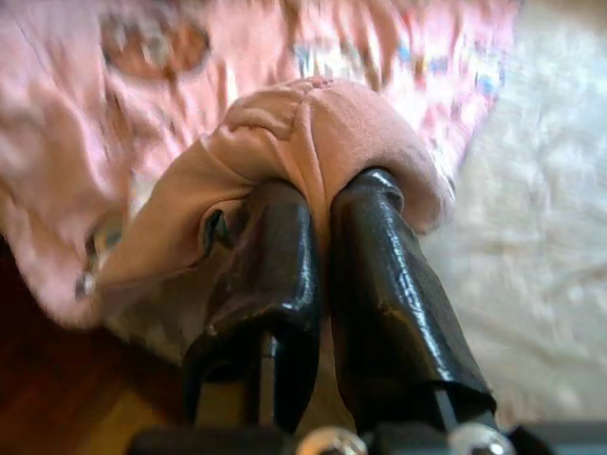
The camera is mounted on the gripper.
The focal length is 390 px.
distant one of pixel (547, 383), pixel (208, 90) = pixel (208, 90)
depth of pixel (50, 172) (metres) = 0.47
nearest pick (pixel (220, 37), pixel (320, 105)) = pixel (320, 105)
depth to pixel (303, 60) (metres) = 0.65
viewer distance to pixel (133, 43) (metres) = 0.58
